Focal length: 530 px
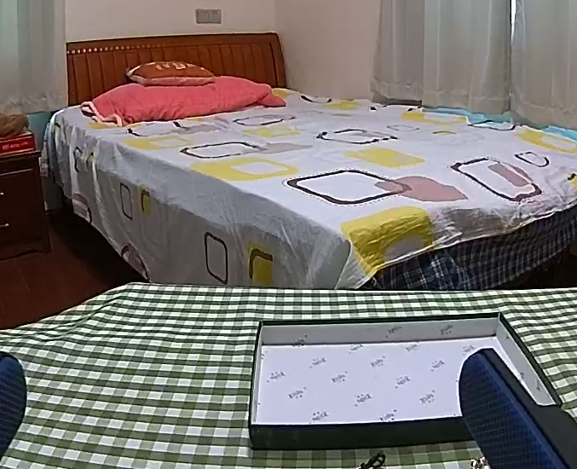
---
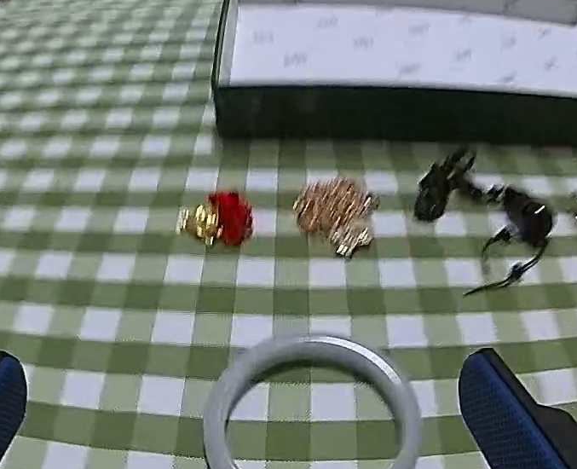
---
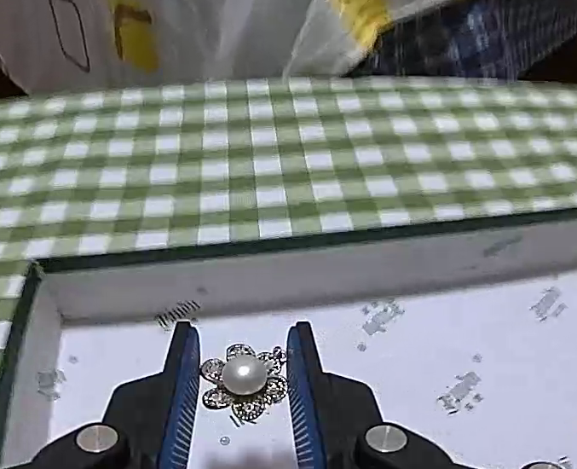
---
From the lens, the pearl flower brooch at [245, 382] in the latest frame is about 17 centimetres away.
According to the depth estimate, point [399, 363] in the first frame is 63 centimetres from the camera.
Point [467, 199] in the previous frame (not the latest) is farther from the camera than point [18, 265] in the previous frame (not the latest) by 4 centimetres.
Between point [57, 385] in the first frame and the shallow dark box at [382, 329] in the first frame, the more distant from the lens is the shallow dark box at [382, 329] in the first frame.
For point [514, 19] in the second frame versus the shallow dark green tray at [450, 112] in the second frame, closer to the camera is the shallow dark green tray at [450, 112] in the second frame.
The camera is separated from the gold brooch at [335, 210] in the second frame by 23 centimetres.
